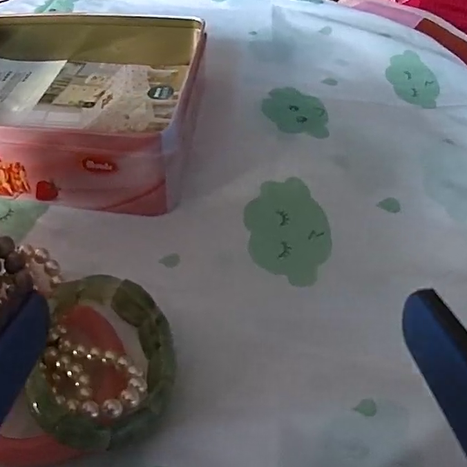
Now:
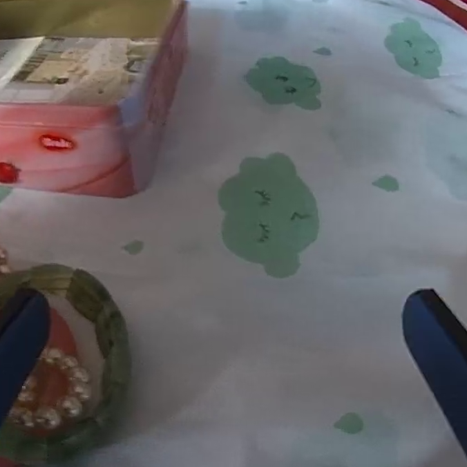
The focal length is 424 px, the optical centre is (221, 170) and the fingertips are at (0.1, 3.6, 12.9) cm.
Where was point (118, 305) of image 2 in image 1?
[163, 311]
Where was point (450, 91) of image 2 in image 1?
[446, 121]
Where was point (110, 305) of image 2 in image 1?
[155, 311]
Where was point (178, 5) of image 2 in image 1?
[200, 38]
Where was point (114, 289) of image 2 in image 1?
[157, 297]
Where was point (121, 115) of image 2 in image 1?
[161, 144]
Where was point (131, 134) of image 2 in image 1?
[168, 160]
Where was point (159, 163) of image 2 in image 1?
[186, 185]
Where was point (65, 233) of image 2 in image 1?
[106, 247]
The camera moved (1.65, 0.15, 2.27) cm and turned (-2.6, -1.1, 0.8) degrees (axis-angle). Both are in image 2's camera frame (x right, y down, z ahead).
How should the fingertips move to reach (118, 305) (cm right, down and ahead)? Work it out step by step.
Same point in image 1: (163, 311)
Lens distortion: significant, but it mostly cancels in the depth
Without the rotation = (163, 311) rotated by (2.6, 1.1, -0.8) degrees = (174, 290)
Parallax in x = 174 - 118 = 56 px
Pixels from centre = 174 - 221 = -47 px
Depth = (focal length * move right - pixels from centre * move ahead) / parallax = (424 * 1.65 - (-47) * 2.27) / 56 = (699.6 - (-106.69)) / 56 = 806.29 / 56 = 14.4 cm
Right of the camera ~ -3.7 cm
Down from the camera ~ 4.9 cm
Offset = (right, down, depth) - fingertips = (-3.7, 4.9, 14.4) - (0.1, 3.6, 12.9) = (-3.8, 1.3, 1.5) cm
Would closing now pinch that exact spot? maybe
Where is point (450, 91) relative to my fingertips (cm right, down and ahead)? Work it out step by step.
Same point in image 1: (446, 121)
Lens distortion: too large to triangulate
Depth ~ 25.5 cm
Right of the camera ~ 15.6 cm
Down from the camera ~ -5.4 cm
Offset = (right, down, depth) - fingertips = (15.6, -5.4, 25.5) - (0.1, 3.6, 12.9) = (15.5, -9.0, 12.6) cm
Would closing now pinch that exact spot? no
